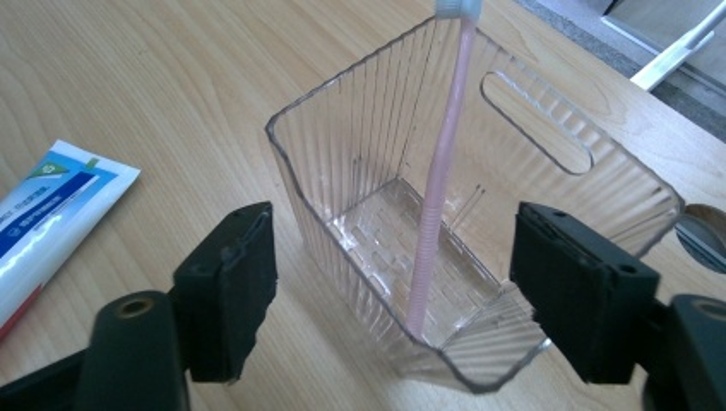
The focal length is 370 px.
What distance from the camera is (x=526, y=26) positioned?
12.81 inches

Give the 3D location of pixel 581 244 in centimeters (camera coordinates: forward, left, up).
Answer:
(7.6, -4.5, -0.8)

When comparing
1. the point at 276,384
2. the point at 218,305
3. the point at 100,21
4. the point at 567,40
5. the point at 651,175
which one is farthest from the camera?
the point at 567,40

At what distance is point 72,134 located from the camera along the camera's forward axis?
0.245m

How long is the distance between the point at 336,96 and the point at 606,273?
107 mm

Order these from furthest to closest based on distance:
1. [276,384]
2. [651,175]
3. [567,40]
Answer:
[567,40]
[276,384]
[651,175]

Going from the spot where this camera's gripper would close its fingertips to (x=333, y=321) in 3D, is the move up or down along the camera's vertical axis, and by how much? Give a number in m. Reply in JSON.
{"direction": "down", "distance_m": 0.057}

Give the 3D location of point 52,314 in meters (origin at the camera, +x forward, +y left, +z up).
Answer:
(0.195, 0.164, -0.058)

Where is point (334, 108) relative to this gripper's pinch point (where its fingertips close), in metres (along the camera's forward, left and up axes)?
(0.035, 0.020, 0.045)

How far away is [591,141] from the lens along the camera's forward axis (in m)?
0.127

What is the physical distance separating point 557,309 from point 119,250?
224 millimetres

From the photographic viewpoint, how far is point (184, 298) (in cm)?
6.8

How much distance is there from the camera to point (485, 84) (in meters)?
0.158

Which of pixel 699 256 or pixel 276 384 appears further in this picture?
pixel 699 256

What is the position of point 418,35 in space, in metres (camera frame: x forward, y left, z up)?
(0.147, -0.022, 0.067)

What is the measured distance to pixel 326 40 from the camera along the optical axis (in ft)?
0.985

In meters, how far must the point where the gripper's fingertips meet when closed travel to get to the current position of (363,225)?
0.118

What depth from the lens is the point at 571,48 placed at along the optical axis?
316 millimetres

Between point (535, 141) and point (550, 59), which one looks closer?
point (535, 141)

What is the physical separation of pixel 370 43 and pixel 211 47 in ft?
0.411

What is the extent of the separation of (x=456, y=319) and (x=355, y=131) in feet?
0.387

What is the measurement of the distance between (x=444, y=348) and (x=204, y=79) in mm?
244

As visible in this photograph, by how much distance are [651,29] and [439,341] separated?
1.589 m

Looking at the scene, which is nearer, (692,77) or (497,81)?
(497,81)

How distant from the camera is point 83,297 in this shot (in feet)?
0.655

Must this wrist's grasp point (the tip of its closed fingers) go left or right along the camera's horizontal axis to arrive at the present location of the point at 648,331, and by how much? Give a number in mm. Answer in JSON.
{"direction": "right", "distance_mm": 43}

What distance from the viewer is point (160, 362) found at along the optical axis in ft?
0.176
